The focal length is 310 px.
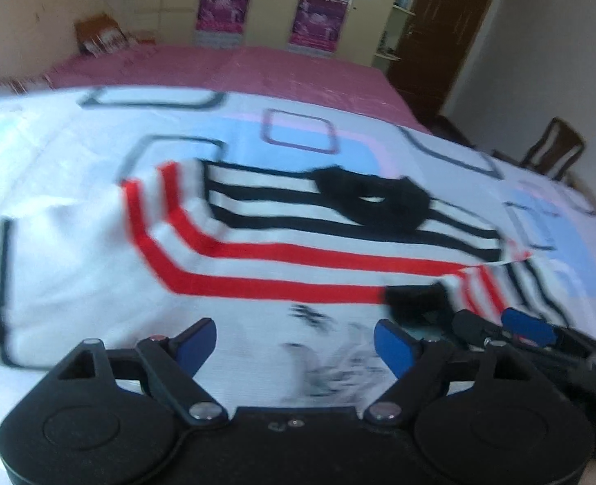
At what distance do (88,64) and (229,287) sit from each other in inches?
62.40

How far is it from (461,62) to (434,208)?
340.3 centimetres

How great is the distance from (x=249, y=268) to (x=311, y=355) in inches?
2.94

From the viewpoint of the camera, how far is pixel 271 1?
5.727ft

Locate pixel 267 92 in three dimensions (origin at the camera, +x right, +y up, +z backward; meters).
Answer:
(-0.113, 0.568, -1.052)

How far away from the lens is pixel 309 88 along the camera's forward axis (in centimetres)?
117.2

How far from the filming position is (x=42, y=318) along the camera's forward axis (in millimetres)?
142

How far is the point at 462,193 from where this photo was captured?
0.387 metres

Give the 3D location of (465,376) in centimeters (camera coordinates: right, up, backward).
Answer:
(5.5, -4.3, -8.1)

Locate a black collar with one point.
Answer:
[377, 202]

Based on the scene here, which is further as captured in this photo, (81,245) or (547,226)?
(547,226)

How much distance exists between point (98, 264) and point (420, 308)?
24.5cm

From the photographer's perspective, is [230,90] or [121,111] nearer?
[121,111]

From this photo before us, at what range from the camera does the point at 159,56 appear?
4.408ft

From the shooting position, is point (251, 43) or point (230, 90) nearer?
point (230, 90)

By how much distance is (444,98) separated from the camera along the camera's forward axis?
2.925 meters

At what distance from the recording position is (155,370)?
0.074m

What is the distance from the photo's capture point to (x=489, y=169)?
50.1 cm
